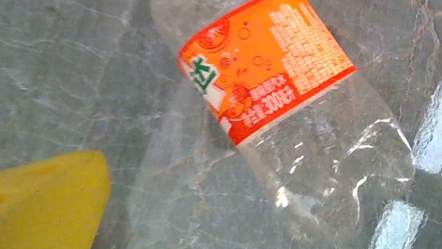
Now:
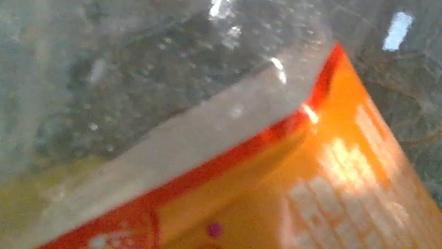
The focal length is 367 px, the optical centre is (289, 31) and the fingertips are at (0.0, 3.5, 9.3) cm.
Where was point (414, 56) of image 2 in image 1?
[354, 20]
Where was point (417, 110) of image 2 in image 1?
[357, 50]
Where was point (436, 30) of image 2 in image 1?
[365, 6]
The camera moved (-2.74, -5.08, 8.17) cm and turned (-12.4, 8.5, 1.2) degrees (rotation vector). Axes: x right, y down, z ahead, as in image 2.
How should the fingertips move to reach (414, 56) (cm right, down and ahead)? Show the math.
In image 1: (354, 20)
Lens distortion: small
With the camera's turn undone = (354, 20) rotated by (12.4, -8.5, -1.2) degrees = (299, -61)
Disparity in y = -61 − 56 = -117 px
Pixels from centre = -61 − 31 = -92 px
Depth = (focal length × move down − pixels from centre × move ahead) ÷ disparity = (367 × (-5.08) − (-92) × 8.17) ÷ (-117) = (-1864.36 − (-751.64)) ÷ (-117) = -1112.72 ÷ (-117) = 9.5 cm
Right of the camera = (x − centre x) × depth ÷ focal length = (414 − 289) × 9.5 ÷ 367 = 3.2 cm
Down from the camera = (y − centre y) × depth ÷ focal length = (56 − 31) × 9.5 ÷ 367 = 0.6 cm
From the fingertips = (right, down, depth) − fingertips = (3.2, 0.6, 9.5) − (0.0, 3.5, 9.3) = (3.2, -2.9, 0.2) cm
Between the fingers? no
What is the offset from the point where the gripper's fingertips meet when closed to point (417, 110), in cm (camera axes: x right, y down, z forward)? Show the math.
In image 1: (357, 50)
Lens distortion: small
With the camera's turn undone = (357, 50) rotated by (12.4, -8.5, -1.2) degrees = (302, -31)
Disparity in y = -31 − 110 = -141 px
Pixels from centre = -31 − 31 = -62 px
Depth = (focal length × move down − pixels from centre × move ahead) ÷ disparity = (367 × (-5.08) − (-62) × 8.17) ÷ (-141) = (-1864.36 − (-506.54)) ÷ (-141) = -1357.82 ÷ (-141) = 9.6 cm
Right of the camera = (x − centre x) × depth ÷ focal length = (417 − 289) × 9.6 ÷ 367 = 3.3 cm
Down from the camera = (y − centre y) × depth ÷ focal length = (110 − 31) × 9.6 ÷ 367 = 2.1 cm
From the fingertips = (right, down, depth) − fingertips = (3.3, 2.1, 9.6) − (0.0, 3.5, 9.3) = (3.3, -1.4, 0.3) cm
Between the fingers? maybe
